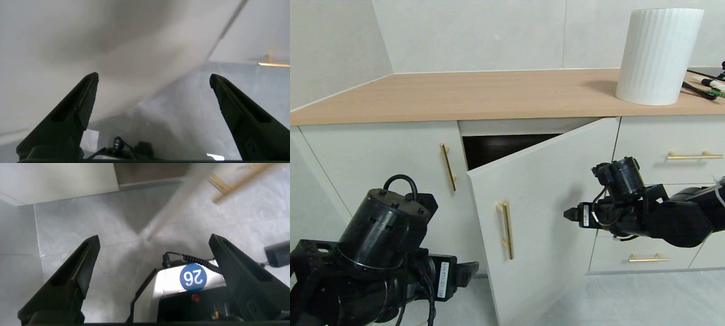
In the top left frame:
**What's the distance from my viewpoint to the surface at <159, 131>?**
Depth: 65.2 centimeters.

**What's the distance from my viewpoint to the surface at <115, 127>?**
Depth: 70.4 centimeters.

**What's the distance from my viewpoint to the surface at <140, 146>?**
Depth: 66.3 centimeters.

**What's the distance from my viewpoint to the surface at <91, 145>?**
Depth: 73.8 centimeters.

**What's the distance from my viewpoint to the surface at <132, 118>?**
Depth: 68.2 centimeters.

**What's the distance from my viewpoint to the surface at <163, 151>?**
Depth: 66.9 centimeters.

